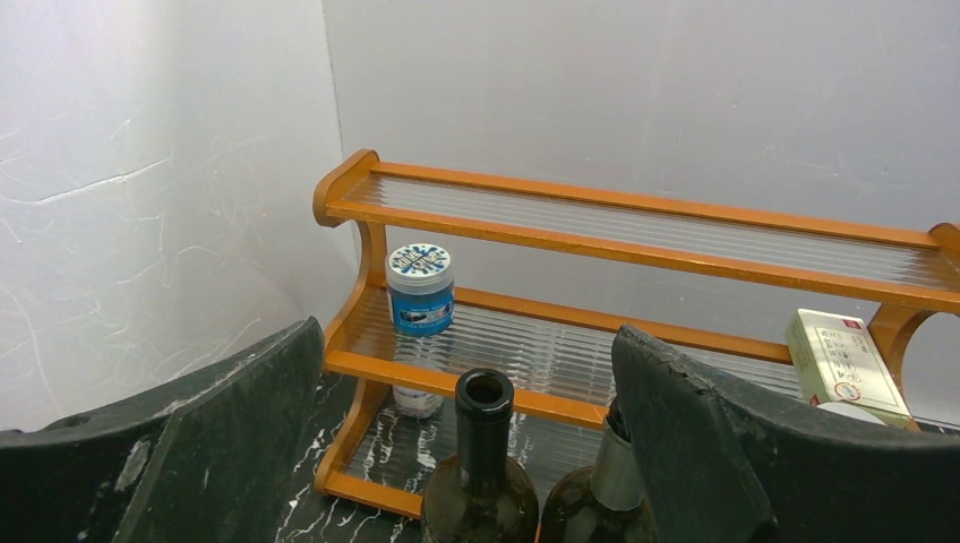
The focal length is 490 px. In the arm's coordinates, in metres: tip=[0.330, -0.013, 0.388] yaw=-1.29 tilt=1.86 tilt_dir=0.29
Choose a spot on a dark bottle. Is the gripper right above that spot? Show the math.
Dark bottle: pixel (481, 508)
Where the gripper would land: (459, 450)
Error right in the image ≈ 0.014 m
Error up in the image ≈ 0.042 m (measured parallel to the ground, though from here the point appears below the landing spot)
Image right, in the arm's axes = (cos(yaw), sin(yaw)) = (cos(-1.29), sin(-1.29)) = (0.277, -0.961)
Image up, in the arm's axes = (-sin(yaw), cos(yaw)) = (0.961, 0.277)
Move = error right × image right + error up × image up = 0.014 × (0.277, -0.961) + 0.042 × (0.961, 0.277) = (0.044, -0.002) m
New position = tip + move = (0.330, -0.013) + (0.044, -0.002) = (0.374, -0.015) m
Length of the move = √(0.044² + (-0.002)²) = 0.044 m
Lined up (within 0.02 m)? 0.044 ≥ 0.02, so no
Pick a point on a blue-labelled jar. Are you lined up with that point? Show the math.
Blue-labelled jar: pixel (418, 263)
Where the gripper would land: (459, 450)
Error right in the image ≈ -0.041 m
Error up in the image ≈ 0.271 m
Image right, in the arm's axes = (cos(yaw), sin(yaw)) = (cos(-1.29), sin(-1.29)) = (0.277, -0.961)
Image up, in the arm's axes = (-sin(yaw), cos(yaw)) = (0.961, 0.277)
Move = error right × image right + error up × image up = -0.041 × (0.277, -0.961) + 0.271 × (0.961, 0.277) = (0.249, 0.114) m
New position = tip + move = (0.330, -0.013) + (0.249, 0.114) = (0.579, 0.101) m
Length of the move = √(0.249² + 0.114²) = 0.274 m
Lined up (within 0.02 m)? 0.274 ≥ 0.02, so no
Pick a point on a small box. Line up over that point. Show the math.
Small box: pixel (841, 368)
Where the gripper would land: (459, 450)
Error right in the image ≈ 0.312 m
Error up in the image ≈ 0.172 m
Image right, in the arm's axes = (cos(yaw), sin(yaw)) = (cos(-1.29), sin(-1.29)) = (0.277, -0.961)
Image up, in the arm's axes = (-sin(yaw), cos(yaw)) = (0.961, 0.277)
Move = error right × image right + error up × image up = 0.312 × (0.277, -0.961) + 0.172 × (0.961, 0.277) = (0.252, -0.252) m
New position = tip + move = (0.330, -0.013) + (0.252, -0.252) = (0.582, -0.265) m
Length of the move = √(0.252² + (-0.252)²) = 0.356 m
Lined up to begin with (within 0.02 m)? 0.356 ≥ 0.02, so no
